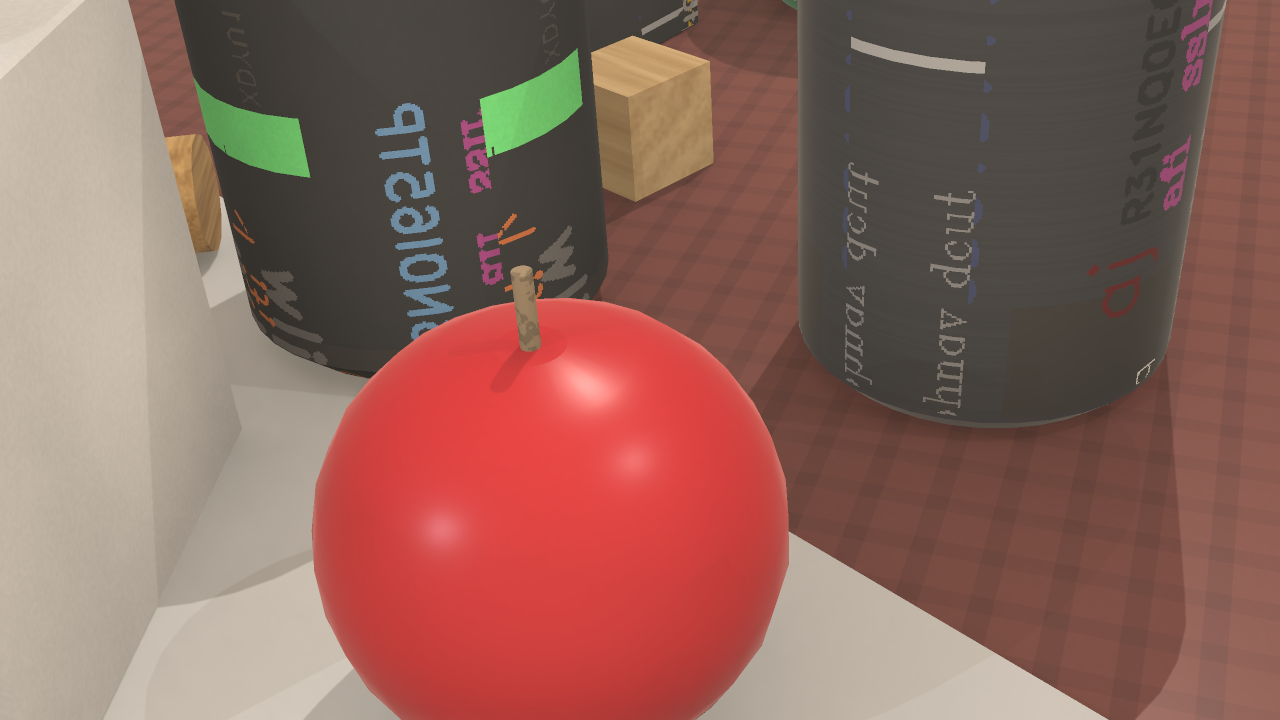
A string stretched from the block at (651, 116) to the surface at (227, 278) would measure 9.6 cm.
Subtracting the depth of the surface at (1174, 60) from that of the block at (651, 116) gives 10.4 cm.
From the lens, the surface at (494, 491) is about 15.8 cm away.
From the surface at (793, 293) to the surface at (394, 390) it is 12.9 cm.
The surface at (1174, 60) lies at a distance from the surface at (895, 325) of about 5.8 cm.
The distance from the camera to the surface at (227, 278) is 30.2 cm.
The surface at (895, 325) sits 23.7 cm from the camera.
Between the surface at (793, 293) and the surface at (394, 390), the nearer to the camera turns out to be the surface at (394, 390).
